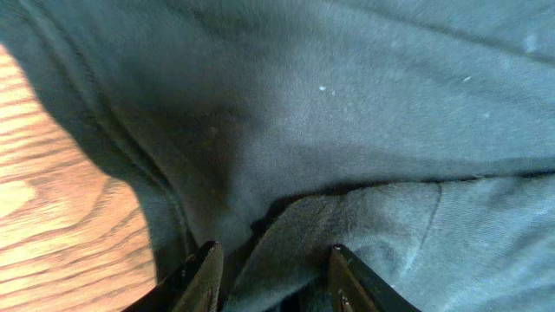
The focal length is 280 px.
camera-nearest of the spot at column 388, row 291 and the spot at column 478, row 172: The spot at column 388, row 291
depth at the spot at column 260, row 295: 11cm
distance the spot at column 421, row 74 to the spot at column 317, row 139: 5cm
